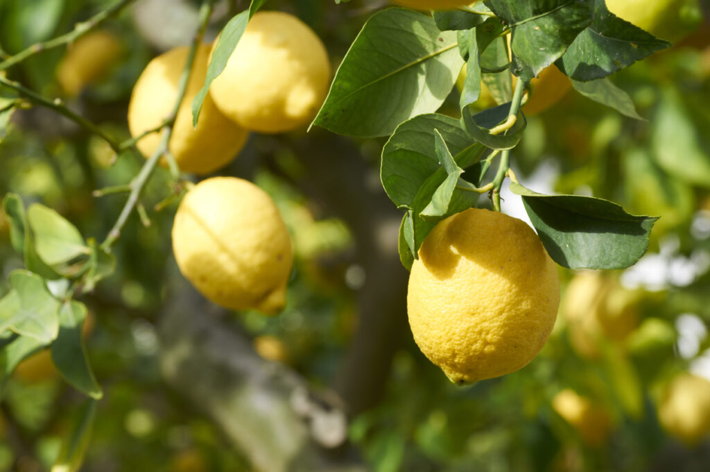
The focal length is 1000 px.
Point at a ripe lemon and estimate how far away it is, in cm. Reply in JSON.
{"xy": [482, 295], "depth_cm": 45.5}
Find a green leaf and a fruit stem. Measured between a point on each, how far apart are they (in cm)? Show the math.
Green leaf: pixel (391, 75), depth ~ 49.4 cm
Fruit stem: pixel (507, 152), depth ~ 47.1 cm
Offset across the image ~ 6.7 cm
Depth offset = 49.4 - 47.1 = 2.3 cm
Total distance = sqrt(offset across the image**2 + depth offset**2) = sqrt(6.7**2 + 2.3**2) = 7.1 cm
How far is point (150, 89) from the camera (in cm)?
61.4
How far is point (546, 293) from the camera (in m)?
0.466
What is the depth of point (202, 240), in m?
0.565
